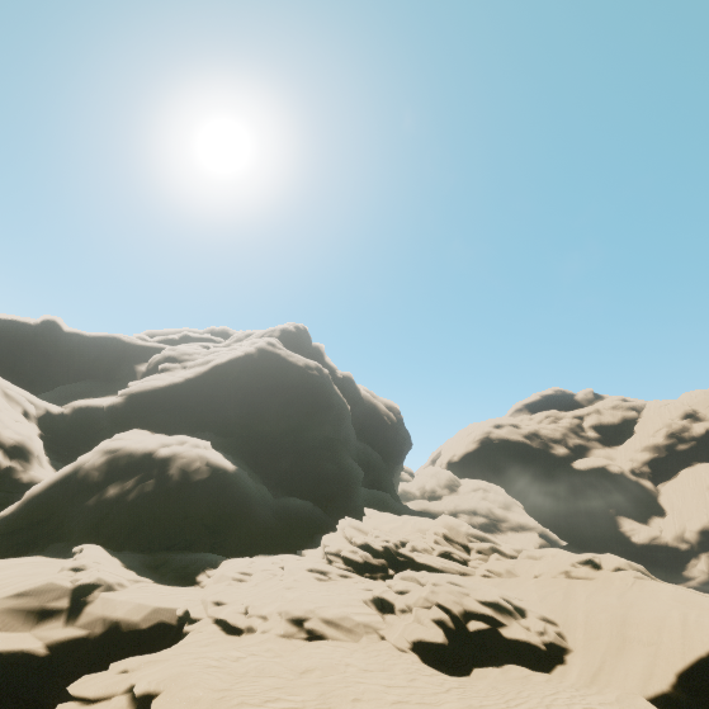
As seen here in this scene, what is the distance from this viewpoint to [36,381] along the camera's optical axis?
44.7 metres

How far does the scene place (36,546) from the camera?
1984 centimetres

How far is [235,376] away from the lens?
41165 millimetres

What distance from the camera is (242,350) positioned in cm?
4357

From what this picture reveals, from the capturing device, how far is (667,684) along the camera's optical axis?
8175 mm

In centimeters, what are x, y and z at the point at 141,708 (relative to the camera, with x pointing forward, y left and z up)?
(686, 365, -608)

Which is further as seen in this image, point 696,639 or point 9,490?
point 9,490

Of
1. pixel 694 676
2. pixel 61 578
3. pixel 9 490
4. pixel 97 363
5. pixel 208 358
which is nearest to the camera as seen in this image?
pixel 694 676

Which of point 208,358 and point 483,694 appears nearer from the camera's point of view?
point 483,694

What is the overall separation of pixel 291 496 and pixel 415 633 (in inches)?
939

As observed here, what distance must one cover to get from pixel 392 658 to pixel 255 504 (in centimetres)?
1861

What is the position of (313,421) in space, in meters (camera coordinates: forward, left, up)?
(42.43, 4.27, -7.20)

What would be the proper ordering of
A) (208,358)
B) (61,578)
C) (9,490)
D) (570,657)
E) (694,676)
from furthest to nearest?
(208,358) > (9,490) > (61,578) > (570,657) > (694,676)

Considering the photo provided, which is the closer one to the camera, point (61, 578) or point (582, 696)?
point (582, 696)

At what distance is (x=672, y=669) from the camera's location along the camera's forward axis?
8382mm

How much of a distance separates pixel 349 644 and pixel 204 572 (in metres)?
10.8

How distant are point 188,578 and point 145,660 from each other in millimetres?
11451

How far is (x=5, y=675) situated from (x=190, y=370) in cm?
2928

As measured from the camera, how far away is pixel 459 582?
13.2m

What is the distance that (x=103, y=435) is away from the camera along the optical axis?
31.6 m

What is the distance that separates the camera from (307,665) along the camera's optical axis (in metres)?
8.98

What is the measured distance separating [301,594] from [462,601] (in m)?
5.05

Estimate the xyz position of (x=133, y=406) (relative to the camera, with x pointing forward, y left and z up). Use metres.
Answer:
(33.14, 18.11, -4.38)
